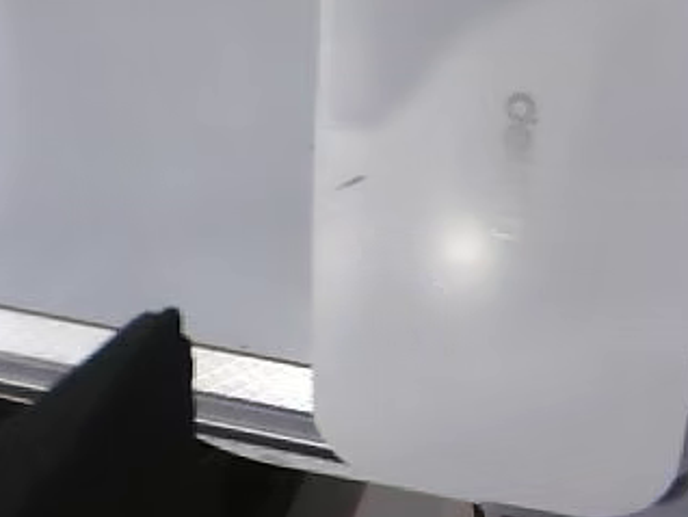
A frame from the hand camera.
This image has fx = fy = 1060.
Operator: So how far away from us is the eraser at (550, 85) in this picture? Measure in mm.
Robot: That's 147 mm.
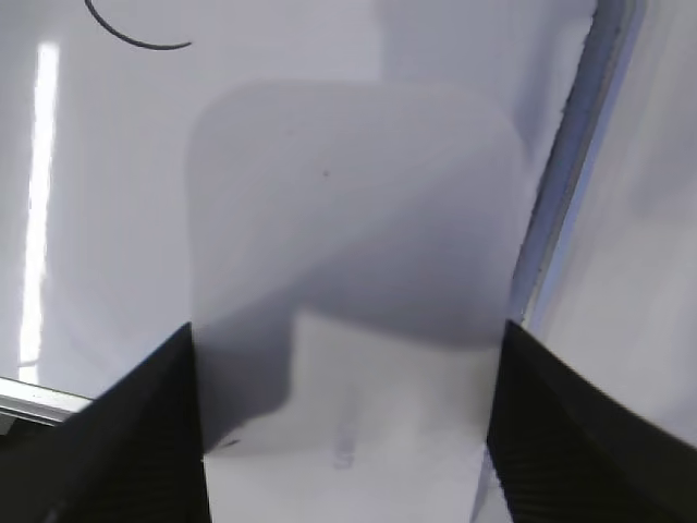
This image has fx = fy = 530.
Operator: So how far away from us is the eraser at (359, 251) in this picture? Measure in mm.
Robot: That's 102 mm.
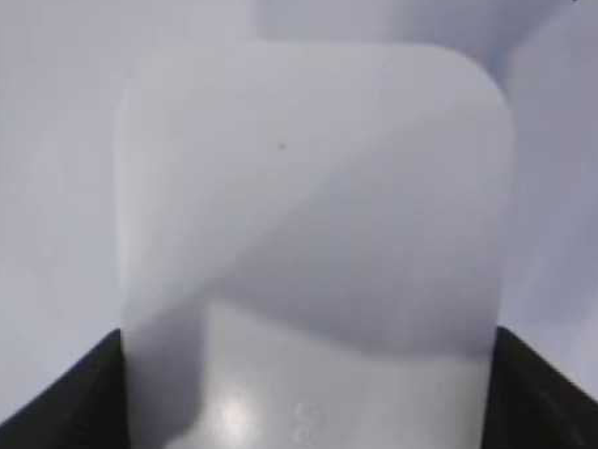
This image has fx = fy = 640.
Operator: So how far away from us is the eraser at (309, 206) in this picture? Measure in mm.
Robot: That's 102 mm.
